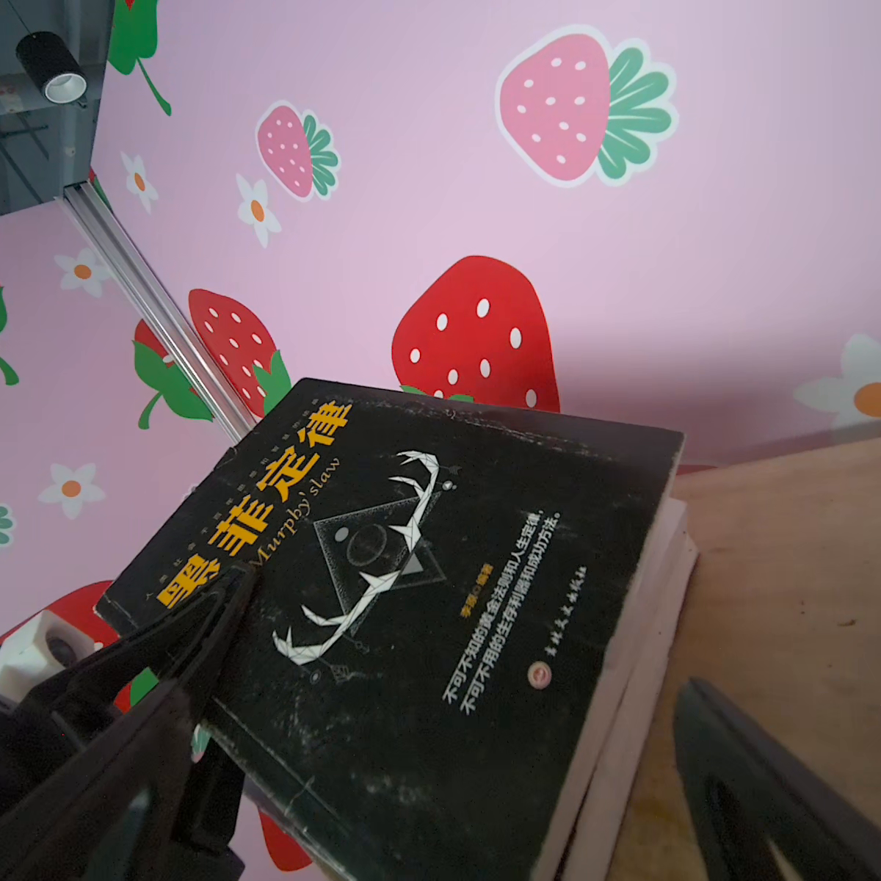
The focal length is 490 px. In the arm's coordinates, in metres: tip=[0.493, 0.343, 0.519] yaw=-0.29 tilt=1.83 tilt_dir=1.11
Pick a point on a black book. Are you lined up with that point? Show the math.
Black book: at (448, 537)
Going straight down, the gripper lands at: (538, 873)
Error right in the image: about 0.007 m (measured parallel to the ground, though from here the point appears left of the landing spot)
Error up in the image: about 0.070 m
Image right, in the arm's axes = (cos(yaw), sin(yaw)) = (cos(-0.29), sin(-0.29)) = (0.958, -0.286)
Image up, in the arm's axes = (-sin(yaw), cos(yaw)) = (0.286, 0.958)
Move = error right * image right + error up * image up = 0.007 * (0.958, -0.286) + 0.070 * (0.286, 0.958) = (0.027, 0.065) m
New position = tip + move = (0.493, 0.343) + (0.027, 0.065) = (0.520, 0.408) m
Length of the move = sqrt(0.027^2 + 0.065^2) = 0.070 m
Lined up (within 0.02 m)? 0.070 >= 0.02, so no
